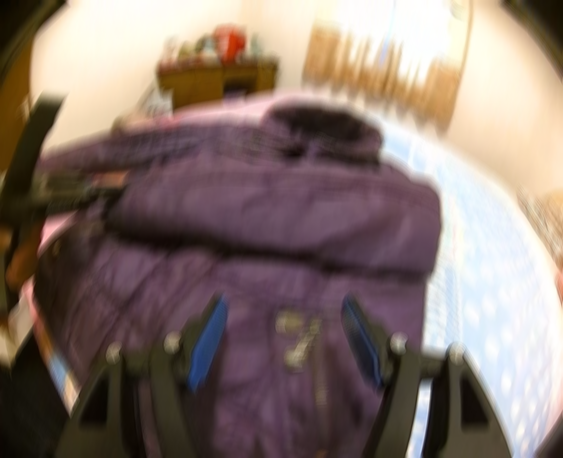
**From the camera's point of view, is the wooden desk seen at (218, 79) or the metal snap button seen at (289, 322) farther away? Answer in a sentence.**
The wooden desk is the more distant one.

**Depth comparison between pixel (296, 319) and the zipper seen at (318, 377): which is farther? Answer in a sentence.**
Pixel (296, 319) is the farther one.

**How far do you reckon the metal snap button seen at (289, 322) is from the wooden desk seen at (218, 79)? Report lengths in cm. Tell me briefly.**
Close to 193.8 centimetres.

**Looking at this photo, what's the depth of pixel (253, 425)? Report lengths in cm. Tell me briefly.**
Around 9.1 centimetres.

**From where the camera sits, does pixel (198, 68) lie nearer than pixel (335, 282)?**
No.

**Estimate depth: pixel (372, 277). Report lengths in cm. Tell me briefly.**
About 17.6 centimetres from the camera.

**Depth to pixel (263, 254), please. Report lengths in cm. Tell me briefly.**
Maybe 18.4 centimetres.

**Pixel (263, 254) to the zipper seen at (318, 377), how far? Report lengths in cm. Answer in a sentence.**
The distance is about 10.9 centimetres.

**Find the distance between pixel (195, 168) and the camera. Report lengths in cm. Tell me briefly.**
19.2 centimetres or so.

